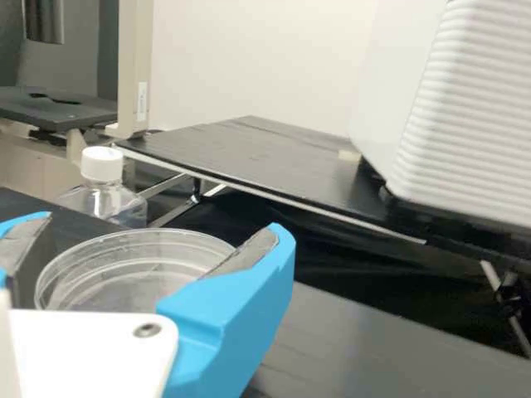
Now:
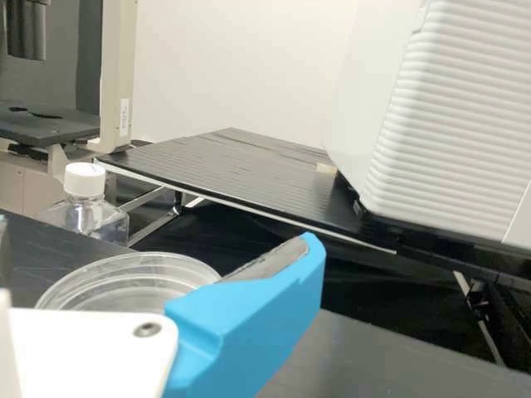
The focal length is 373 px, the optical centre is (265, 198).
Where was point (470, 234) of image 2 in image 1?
[507, 222]
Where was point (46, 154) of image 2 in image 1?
[65, 139]
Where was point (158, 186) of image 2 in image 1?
[177, 173]
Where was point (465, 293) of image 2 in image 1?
[495, 287]
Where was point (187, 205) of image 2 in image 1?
[206, 193]
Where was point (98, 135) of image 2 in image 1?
[116, 120]
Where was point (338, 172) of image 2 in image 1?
[362, 159]
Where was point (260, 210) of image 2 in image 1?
[280, 196]
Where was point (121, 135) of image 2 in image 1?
[139, 120]
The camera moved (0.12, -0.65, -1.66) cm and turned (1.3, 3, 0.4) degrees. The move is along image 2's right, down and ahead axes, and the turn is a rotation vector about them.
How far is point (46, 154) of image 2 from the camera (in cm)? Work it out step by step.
Match in image 1: (65, 139)
Lens distortion: small
Corrected for the turn = (65, 139) rotated by (-1.3, -3, -0.4) degrees = (39, 147)
Shift in x = 39 - 46 = -7 px, too small to triangulate
Depth ≈ 53.6 cm
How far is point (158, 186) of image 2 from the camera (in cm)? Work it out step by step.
Match in image 1: (177, 173)
Lens distortion: small
Corrected for the turn = (177, 173) rotated by (-1.3, -3, -0.4) degrees = (156, 182)
Shift in y = 182 - 186 = -4 px, too small to triangulate
Depth ≈ 72.4 cm
